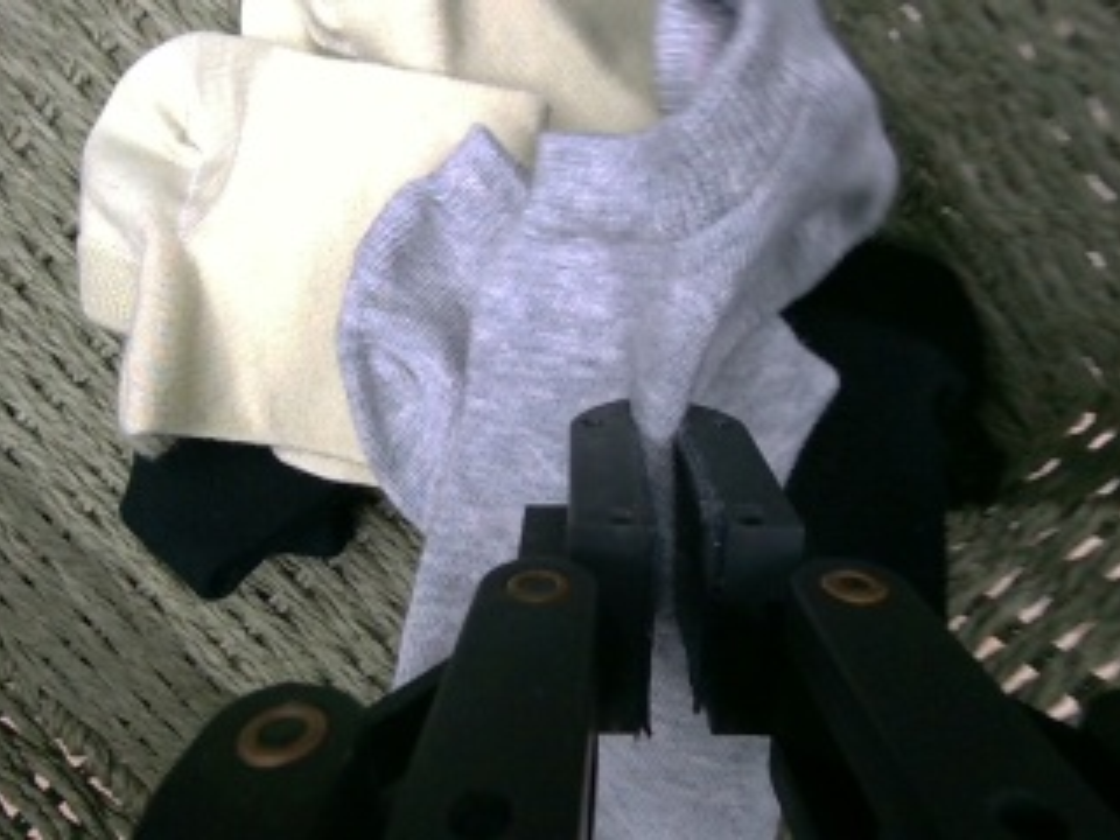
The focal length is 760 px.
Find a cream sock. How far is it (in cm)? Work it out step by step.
Position in the image: (260, 141)
Endpoints: (254, 441), (329, 60)
Size in pixels = √((329 - 254)² + (441 - 60)²) = 388 px
Actual size ≈ 7.6 cm
Distance = focal length × actual size / size in pixels = 760 × 7.6 / 388 = 14.9 cm
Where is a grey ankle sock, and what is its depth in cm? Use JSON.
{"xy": [575, 288], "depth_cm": 10.0}
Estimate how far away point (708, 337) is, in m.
0.101
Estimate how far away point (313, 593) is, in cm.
19.3
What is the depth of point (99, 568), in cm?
19.3
